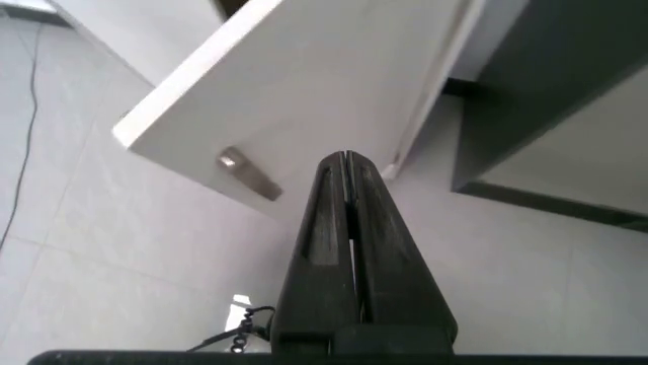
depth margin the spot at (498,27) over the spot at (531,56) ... 7 inches
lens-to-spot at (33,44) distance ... 49 inches
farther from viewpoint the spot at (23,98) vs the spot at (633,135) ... The spot at (23,98)
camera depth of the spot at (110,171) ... 44 inches
